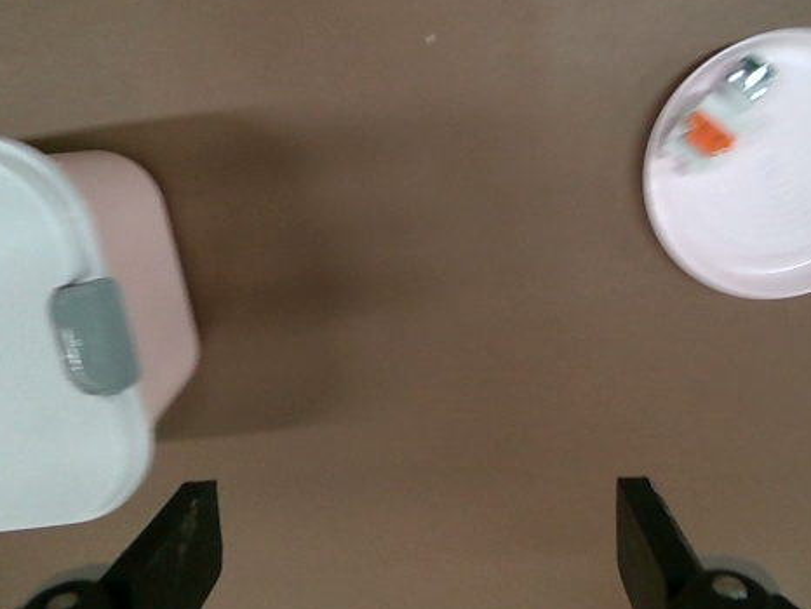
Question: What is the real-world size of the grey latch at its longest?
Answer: Estimated 6.7 cm.

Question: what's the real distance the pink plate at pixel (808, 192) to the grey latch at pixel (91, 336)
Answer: Straight line: 47.2 cm.

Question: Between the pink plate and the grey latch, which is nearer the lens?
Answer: The grey latch is nearer.

